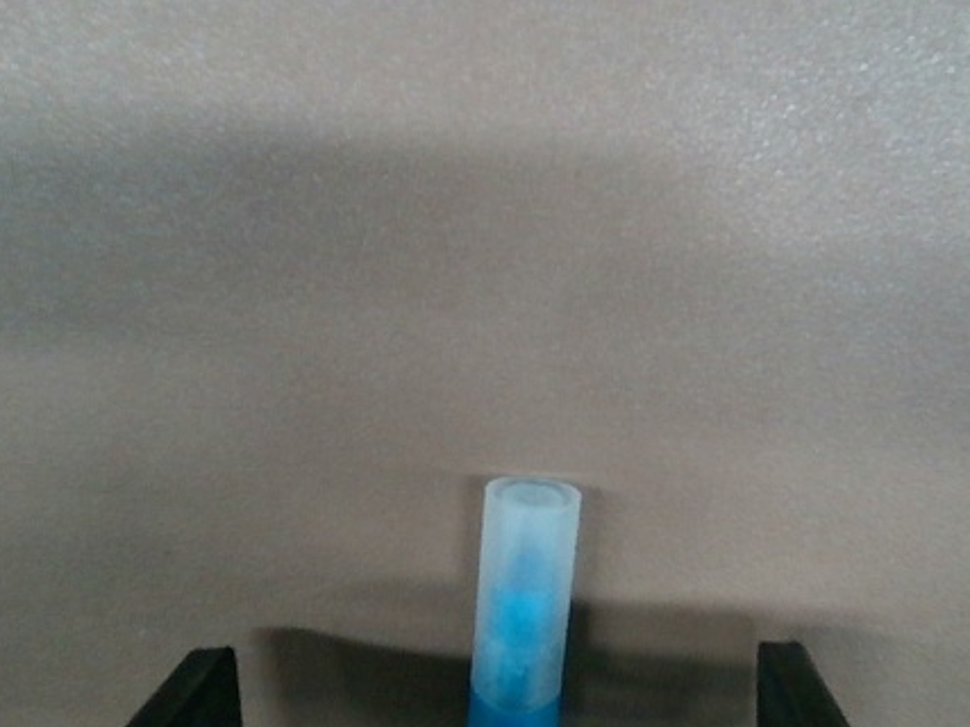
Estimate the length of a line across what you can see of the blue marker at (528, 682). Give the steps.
Actual size: about 1.4 cm
Opposite edges: (470, 678), (561, 685)
Size in pixels = sqrt((561 - 470)^2 + (685 - 678)^2) = 91 px
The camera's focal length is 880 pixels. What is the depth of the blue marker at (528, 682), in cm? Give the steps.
Depth = focal length * actual size / size in pixels = 880 * 1.4 / 91 = 13.5 cm
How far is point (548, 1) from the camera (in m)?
0.128
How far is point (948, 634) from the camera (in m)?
0.147
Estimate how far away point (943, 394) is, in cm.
13.8
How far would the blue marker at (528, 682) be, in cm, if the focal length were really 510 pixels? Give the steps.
Depth = focal length * actual size / size in pixels = 510 * 1.4 / 91 = 7.8 cm
